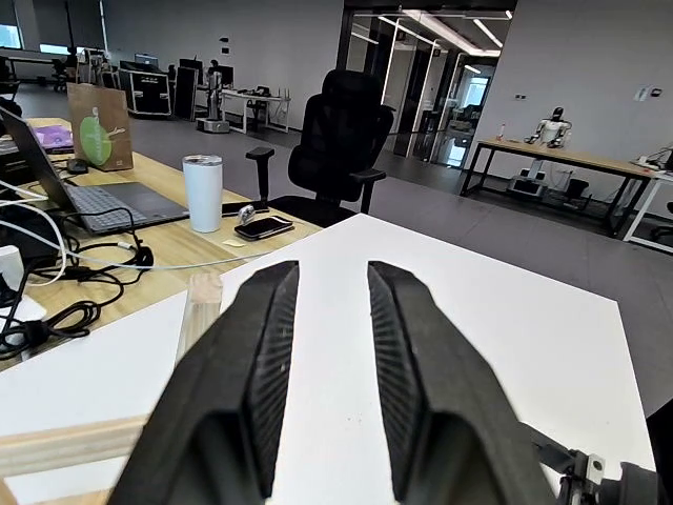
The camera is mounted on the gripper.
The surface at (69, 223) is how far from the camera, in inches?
29.6 in, roughly.
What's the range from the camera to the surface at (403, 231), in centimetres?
97.0 cm from the camera.
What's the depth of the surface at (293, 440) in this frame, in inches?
The camera is 14.0 in from the surface at (293, 440).
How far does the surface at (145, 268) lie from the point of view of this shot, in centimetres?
About 62.5 cm.
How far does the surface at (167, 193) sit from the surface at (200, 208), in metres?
0.316 m or so.
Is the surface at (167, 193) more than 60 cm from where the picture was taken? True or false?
true
